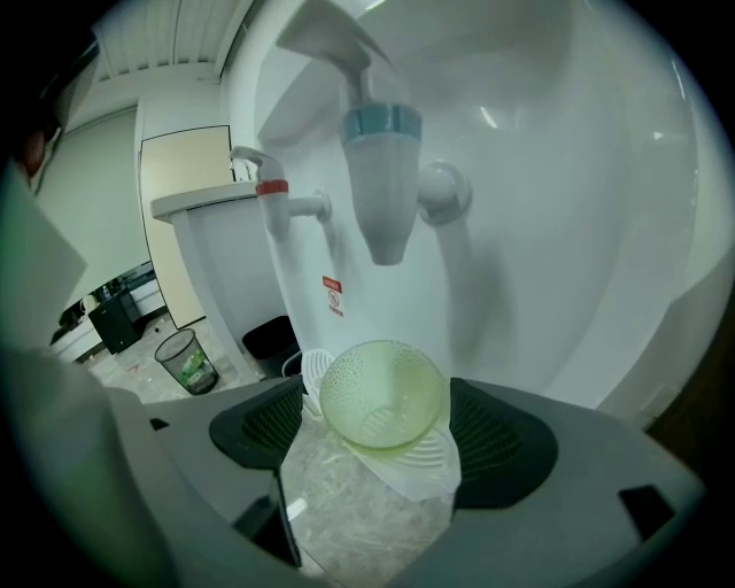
<question>closest to cam between pixel (284, 401) and pixel (227, 273)? Return JSON.</question>
<answer>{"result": "pixel (284, 401)"}</answer>
<question>Please tell me the depth of pixel (226, 331) as seen from the camera. [inches] Roughly is fine. Return JSON.</question>
<answer>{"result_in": 20}</answer>
<question>Distance of pixel (239, 295) from the lens? [inches] Roughly is fine. Return JSON.</question>
<answer>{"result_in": 22}</answer>
<question>is the camera less than 10 inches away from pixel (221, 273)
Return JSON.</question>
<answer>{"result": false}</answer>
